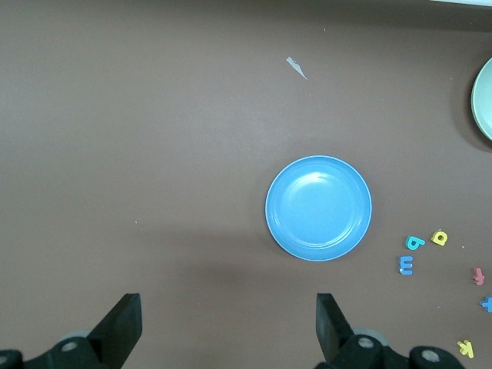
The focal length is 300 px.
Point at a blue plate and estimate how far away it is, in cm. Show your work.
Position in the image: (318, 207)
Edge pixels: (281, 245), (356, 170)
Size in the image = sqrt((356 - 281)^2 + (245 - 170)^2) = 106 px
Physical size: about 19.6 cm
Depth = focal length * physical size / size in the image = 300 * 19.6 / 106 = 55.5 cm
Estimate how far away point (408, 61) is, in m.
0.559
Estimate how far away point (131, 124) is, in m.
0.567
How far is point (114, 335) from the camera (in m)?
0.120
